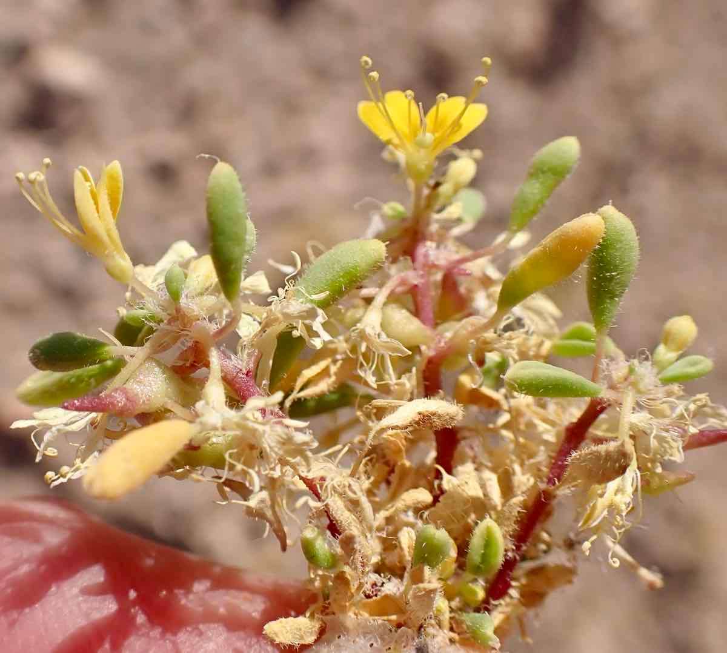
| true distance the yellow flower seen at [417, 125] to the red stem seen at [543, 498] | 22 millimetres. |
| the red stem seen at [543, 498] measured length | 13 millimetres. |
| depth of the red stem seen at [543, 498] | 67 millimetres. |
